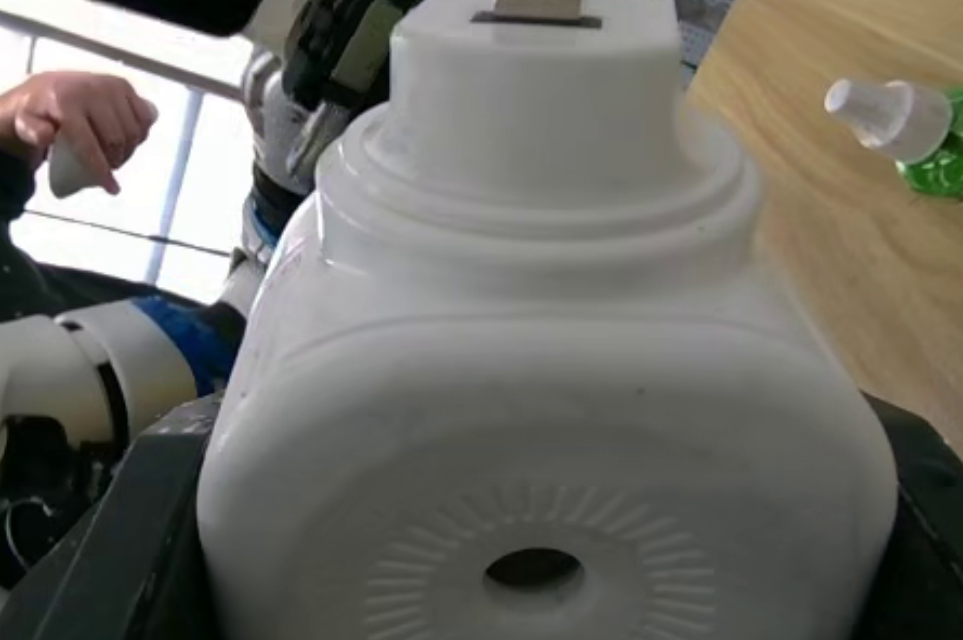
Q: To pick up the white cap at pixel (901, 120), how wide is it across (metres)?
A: I'd put it at 0.026 metres.
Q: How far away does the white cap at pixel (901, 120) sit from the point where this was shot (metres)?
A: I'd estimate 0.316 metres.
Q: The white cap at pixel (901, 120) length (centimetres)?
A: Approximately 4.7 centimetres.
